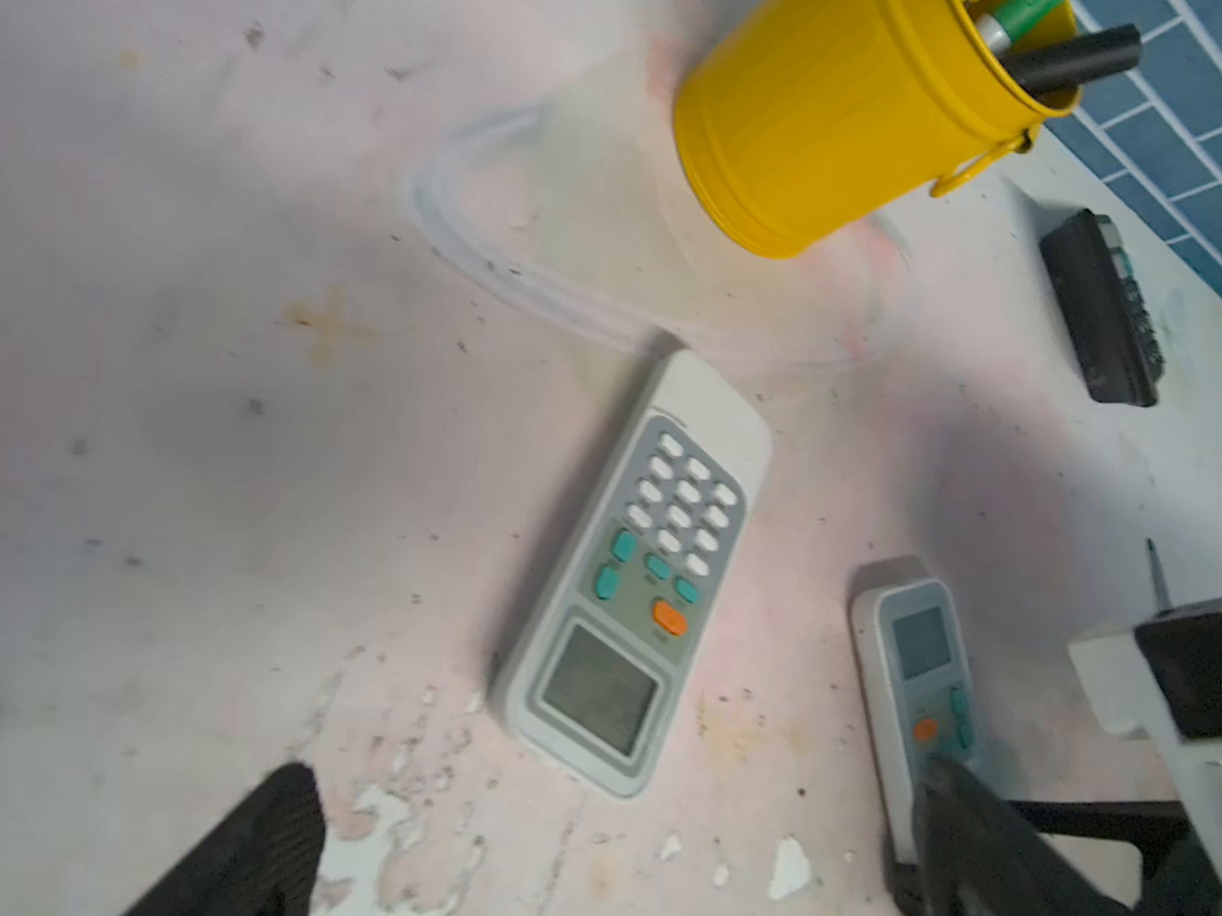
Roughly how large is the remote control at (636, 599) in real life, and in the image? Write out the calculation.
Actual size ~ 13.2 cm
Edges: (557, 761), (738, 393)
Apparent size = sqrt((738 - 557)**2 + (761 - 393)**2) = 410 px
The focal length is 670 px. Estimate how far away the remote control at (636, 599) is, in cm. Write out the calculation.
Depth = focal length * actual size / apparent size = 670 * 13.2 / 410 = 21.6 cm
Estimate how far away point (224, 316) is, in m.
0.182
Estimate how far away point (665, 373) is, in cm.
24.1
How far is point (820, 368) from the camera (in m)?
0.310
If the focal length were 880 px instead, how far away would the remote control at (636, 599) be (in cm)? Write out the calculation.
Depth = focal length * actual size / apparent size = 880 * 13.2 / 410 = 28.3 cm
